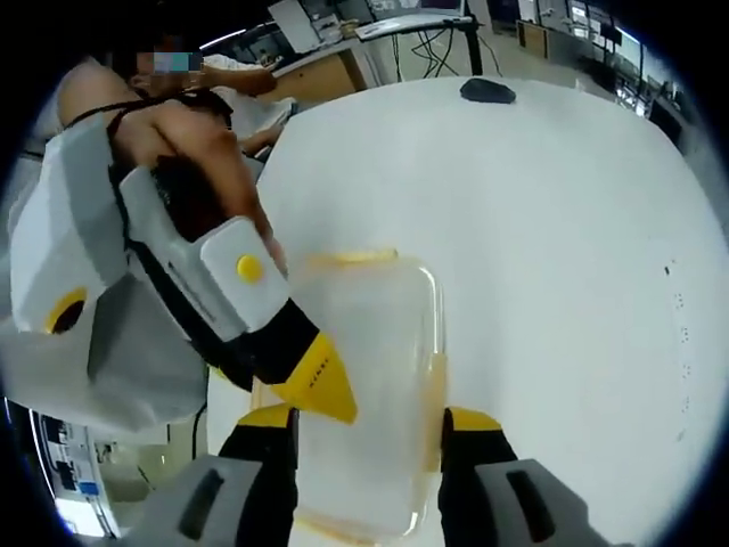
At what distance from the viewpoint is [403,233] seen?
0.755ft

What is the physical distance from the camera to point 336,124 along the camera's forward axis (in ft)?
1.19

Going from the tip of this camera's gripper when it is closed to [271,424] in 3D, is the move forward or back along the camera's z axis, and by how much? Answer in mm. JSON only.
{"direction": "back", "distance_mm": 46}

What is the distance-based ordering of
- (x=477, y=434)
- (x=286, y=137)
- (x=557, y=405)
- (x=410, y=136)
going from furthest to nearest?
(x=286, y=137) → (x=410, y=136) → (x=557, y=405) → (x=477, y=434)

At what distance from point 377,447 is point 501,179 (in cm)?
29.5

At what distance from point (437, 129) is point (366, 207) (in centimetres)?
17.6

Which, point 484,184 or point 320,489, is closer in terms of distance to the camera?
point 320,489

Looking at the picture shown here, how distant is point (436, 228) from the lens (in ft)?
0.72

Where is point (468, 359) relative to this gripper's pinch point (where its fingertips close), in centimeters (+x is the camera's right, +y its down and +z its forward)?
(6.9, -0.2, 4.4)

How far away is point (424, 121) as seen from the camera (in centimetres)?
29.4

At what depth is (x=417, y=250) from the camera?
21.9cm

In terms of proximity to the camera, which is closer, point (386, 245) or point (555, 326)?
point (555, 326)

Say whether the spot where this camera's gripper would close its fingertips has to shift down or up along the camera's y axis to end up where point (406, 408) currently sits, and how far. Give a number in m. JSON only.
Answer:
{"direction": "down", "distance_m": 0.038}

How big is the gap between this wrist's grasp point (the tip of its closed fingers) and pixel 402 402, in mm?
60

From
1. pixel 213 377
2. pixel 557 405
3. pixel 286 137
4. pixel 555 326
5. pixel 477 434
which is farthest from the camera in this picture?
pixel 286 137

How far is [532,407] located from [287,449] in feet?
0.58

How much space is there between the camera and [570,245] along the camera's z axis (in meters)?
0.17

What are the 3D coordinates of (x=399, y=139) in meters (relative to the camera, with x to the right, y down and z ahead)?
(0.047, -0.215, 0.289)

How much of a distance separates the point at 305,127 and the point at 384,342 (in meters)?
0.46

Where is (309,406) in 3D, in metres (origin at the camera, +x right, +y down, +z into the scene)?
(-0.021, 0.043, 0.081)

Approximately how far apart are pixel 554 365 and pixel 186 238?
234 mm

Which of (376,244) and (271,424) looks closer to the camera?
(271,424)

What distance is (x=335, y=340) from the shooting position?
0.21 meters

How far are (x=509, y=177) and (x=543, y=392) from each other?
0.739 feet

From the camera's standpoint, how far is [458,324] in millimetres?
184

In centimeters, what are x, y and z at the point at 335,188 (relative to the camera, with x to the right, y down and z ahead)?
(-3.9, -13.2, 28.7)

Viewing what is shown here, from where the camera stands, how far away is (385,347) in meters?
0.20
